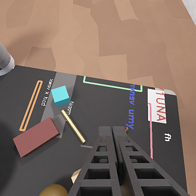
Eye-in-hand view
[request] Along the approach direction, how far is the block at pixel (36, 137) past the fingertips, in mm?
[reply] 96 mm in the pointing direction.
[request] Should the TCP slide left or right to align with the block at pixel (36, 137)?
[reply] Pretty sure it's left.
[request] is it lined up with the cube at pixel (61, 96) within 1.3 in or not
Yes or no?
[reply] No.
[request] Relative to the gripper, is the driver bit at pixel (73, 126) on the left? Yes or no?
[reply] Yes.
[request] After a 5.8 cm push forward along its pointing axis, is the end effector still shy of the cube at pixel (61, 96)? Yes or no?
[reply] Yes.
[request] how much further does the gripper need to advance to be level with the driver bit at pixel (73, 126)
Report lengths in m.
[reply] 0.119 m or so.
